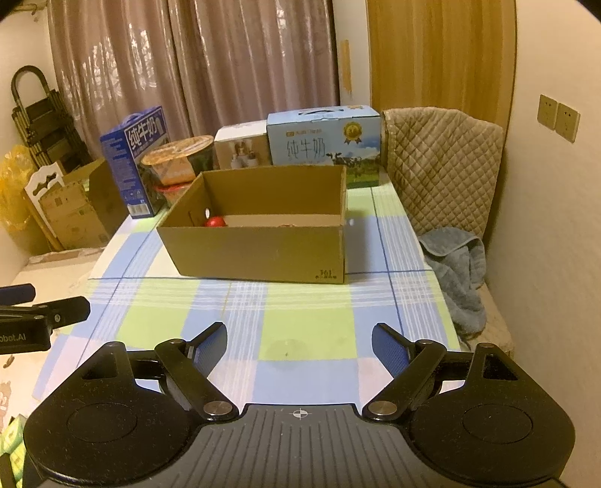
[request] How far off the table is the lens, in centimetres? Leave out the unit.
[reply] 38.2
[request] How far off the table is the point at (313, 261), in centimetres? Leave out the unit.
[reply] 5.7
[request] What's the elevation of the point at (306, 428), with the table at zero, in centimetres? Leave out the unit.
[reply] 32.1
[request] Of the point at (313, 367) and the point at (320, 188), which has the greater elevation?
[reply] point at (320, 188)
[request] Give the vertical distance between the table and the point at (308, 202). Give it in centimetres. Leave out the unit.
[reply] 3.7
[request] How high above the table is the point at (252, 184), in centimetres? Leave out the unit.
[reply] 9.1
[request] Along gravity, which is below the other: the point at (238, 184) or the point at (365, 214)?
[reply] point at (365, 214)
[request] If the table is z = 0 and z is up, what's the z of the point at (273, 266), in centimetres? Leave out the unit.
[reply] 4.2
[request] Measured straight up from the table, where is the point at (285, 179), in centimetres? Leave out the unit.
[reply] 10.0
